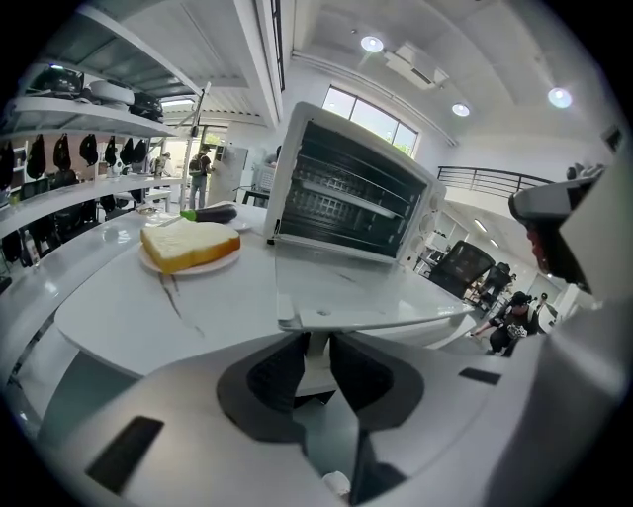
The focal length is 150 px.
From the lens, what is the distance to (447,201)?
4.029 m

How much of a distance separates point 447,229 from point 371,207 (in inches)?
305.69

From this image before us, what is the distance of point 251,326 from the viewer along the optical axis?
12.7 cm

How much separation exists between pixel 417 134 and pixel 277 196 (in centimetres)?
664.8

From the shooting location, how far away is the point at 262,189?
1.562 m

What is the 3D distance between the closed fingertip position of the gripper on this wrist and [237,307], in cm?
9.4

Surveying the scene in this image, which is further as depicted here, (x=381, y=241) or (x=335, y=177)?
(x=381, y=241)

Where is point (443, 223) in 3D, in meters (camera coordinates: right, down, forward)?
(5.562, -1.355, 5.211)

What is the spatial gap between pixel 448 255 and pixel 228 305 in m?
1.513

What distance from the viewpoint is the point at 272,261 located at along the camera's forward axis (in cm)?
24.3

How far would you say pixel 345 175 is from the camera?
276 millimetres

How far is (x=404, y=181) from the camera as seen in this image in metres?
0.303

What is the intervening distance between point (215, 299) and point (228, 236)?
0.108 m

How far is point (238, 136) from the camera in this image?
131.33 inches

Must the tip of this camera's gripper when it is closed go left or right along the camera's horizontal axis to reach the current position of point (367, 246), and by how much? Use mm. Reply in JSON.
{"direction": "right", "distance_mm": 125}

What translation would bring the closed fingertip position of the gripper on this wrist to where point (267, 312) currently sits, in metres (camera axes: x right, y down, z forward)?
(-0.058, 0.008, 0.038)

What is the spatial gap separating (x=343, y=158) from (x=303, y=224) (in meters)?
0.153

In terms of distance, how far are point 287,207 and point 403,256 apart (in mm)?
330

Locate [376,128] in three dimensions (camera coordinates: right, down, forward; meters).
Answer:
(2.011, -4.166, 3.828)

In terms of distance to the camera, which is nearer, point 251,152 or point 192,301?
point 192,301

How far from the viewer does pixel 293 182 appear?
0.258m

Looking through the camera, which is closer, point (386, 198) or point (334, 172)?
point (334, 172)

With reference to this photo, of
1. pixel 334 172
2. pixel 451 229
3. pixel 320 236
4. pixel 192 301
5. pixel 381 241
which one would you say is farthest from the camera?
pixel 451 229

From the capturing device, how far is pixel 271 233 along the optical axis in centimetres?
27.1

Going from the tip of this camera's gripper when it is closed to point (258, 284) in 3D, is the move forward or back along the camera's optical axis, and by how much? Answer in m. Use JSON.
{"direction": "forward", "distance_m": 0.072}

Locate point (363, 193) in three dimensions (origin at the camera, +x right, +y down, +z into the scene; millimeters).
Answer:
(106, -134, 306)

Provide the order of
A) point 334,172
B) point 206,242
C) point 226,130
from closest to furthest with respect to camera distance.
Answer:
1. point 206,242
2. point 334,172
3. point 226,130
